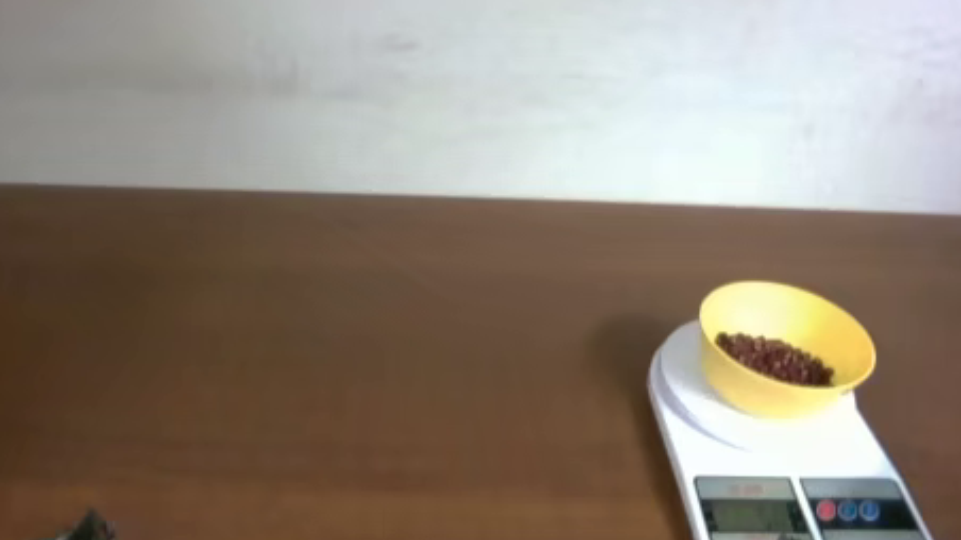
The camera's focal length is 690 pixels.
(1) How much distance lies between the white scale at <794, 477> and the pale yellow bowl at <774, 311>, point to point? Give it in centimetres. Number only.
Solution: 13.8
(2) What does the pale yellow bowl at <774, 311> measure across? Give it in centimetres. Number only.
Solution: 12.4
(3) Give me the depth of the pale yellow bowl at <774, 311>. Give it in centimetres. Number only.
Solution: 54.3
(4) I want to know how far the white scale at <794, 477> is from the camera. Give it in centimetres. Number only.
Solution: 47.0
